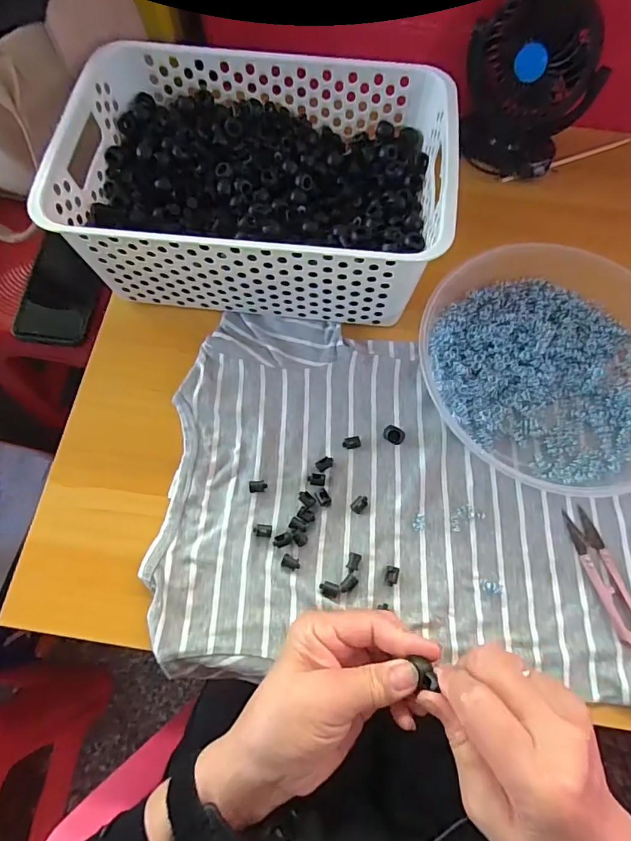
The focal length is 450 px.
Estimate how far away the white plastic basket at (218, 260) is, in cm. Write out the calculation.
Edges: (37, 169), (457, 207)
Actual size ≈ 37.4 cm
Size in pixels = √((457 − 37)² + (207 − 169)²) = 422 px
Distance = focal length × actual size / size in pixels = 450 × 37.4 / 422 = 39.9 cm
